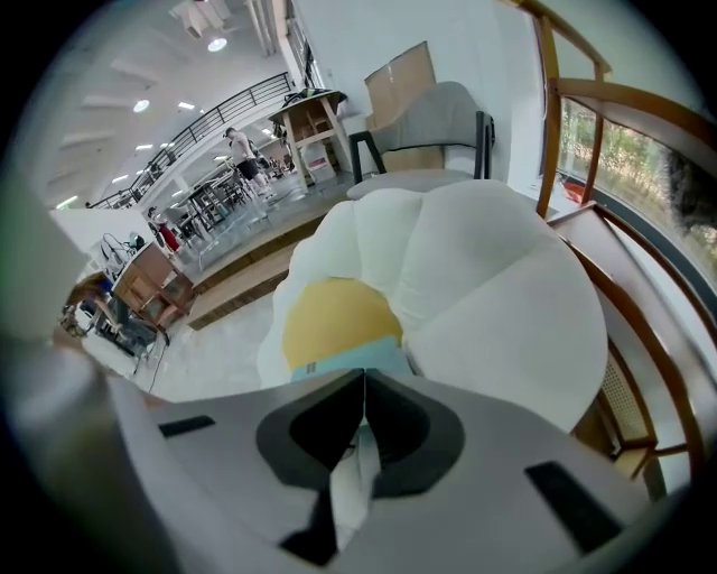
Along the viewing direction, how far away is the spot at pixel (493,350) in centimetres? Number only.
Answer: 17.2
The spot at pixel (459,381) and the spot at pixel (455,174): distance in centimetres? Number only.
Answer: 61.4
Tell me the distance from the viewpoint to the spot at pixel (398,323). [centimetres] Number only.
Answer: 44.0
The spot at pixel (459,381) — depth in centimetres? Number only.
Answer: 20.1
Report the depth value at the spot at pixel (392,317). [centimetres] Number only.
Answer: 45.1
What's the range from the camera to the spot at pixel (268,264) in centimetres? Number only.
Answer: 106.9
